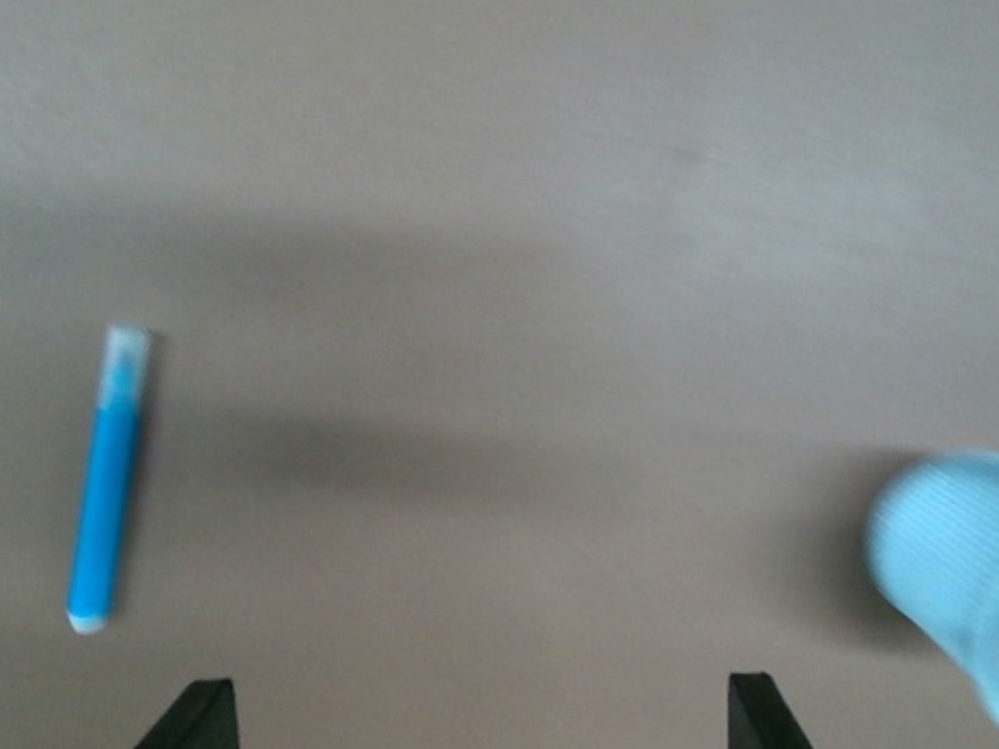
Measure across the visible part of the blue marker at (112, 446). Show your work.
Actual span ≈ 13.4 cm
Opposite edges: (85, 634), (130, 327)
Span in pixels = √((130 - 85)² + (634 - 327)²) = 310 px
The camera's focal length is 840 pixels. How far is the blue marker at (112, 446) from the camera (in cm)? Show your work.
Distance = focal length × actual span / span in pixels = 840 × 13.4 / 310 = 36.3 cm
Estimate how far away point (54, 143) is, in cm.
32.5
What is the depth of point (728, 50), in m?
0.319
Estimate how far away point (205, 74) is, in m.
0.320
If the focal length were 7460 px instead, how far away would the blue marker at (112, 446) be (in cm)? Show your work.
Distance = focal length × actual span / span in pixels = 7460 × 13.4 / 310 = 322.5 cm
